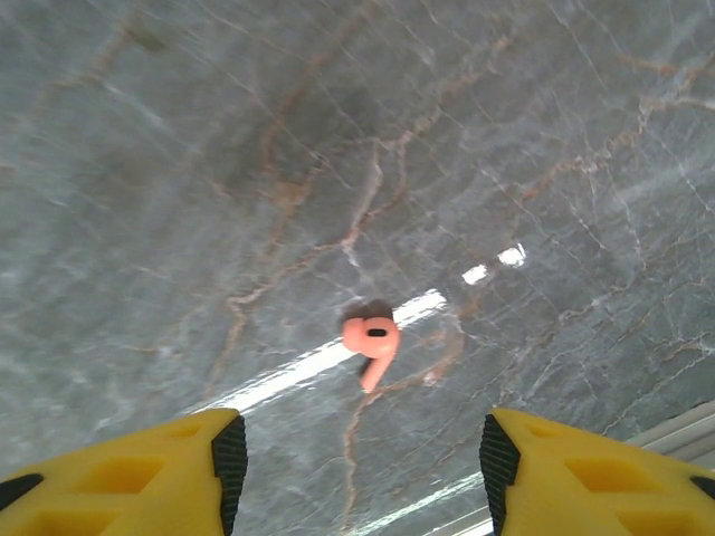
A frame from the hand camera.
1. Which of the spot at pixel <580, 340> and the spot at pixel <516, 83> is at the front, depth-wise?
spot at pixel <516, 83>
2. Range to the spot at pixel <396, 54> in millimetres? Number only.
141
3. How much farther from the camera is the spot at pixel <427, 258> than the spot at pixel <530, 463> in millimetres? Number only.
93
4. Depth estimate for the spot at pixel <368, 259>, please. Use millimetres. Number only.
161
